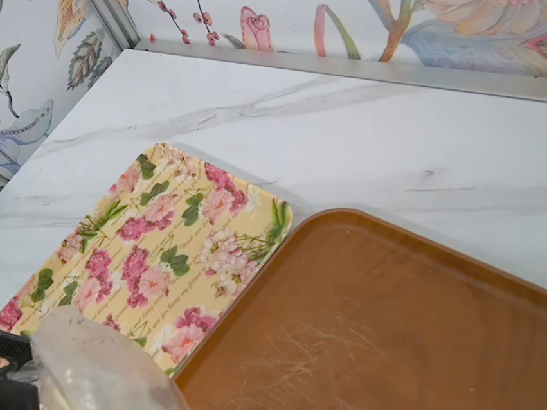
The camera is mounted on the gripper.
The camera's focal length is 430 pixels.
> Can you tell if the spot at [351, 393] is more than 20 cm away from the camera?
yes
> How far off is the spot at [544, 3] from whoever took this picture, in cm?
36.5
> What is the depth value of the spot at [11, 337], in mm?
151
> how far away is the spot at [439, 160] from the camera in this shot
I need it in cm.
36.2
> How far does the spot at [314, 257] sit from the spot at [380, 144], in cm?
11.1
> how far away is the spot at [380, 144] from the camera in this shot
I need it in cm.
38.9
